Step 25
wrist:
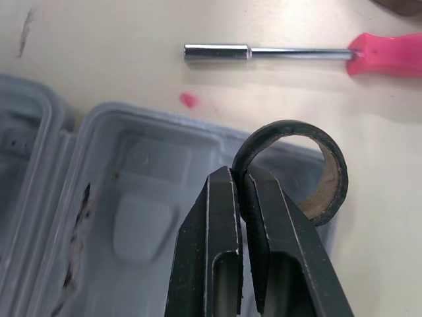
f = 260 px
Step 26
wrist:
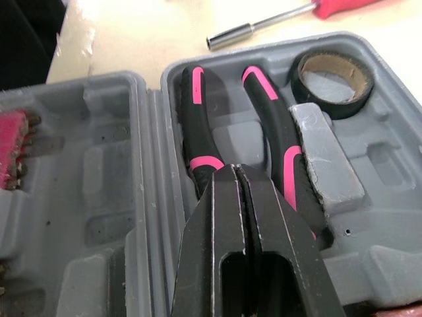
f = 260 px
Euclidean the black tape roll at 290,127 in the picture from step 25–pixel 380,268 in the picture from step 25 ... 9.4 cm
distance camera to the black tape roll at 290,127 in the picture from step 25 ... 8.4 cm
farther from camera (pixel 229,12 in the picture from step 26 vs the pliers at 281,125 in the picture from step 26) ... pixel 229,12 in the picture from step 26
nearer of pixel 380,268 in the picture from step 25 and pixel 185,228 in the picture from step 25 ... pixel 185,228 in the picture from step 25
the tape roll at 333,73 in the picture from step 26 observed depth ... 13.4 cm
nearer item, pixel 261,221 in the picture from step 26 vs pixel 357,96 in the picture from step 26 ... pixel 261,221 in the picture from step 26
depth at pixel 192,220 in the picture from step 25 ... 6.8 cm
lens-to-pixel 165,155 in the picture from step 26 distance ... 11.0 cm
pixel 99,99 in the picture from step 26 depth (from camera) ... 14.0 cm
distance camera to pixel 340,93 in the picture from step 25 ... 13.3 cm
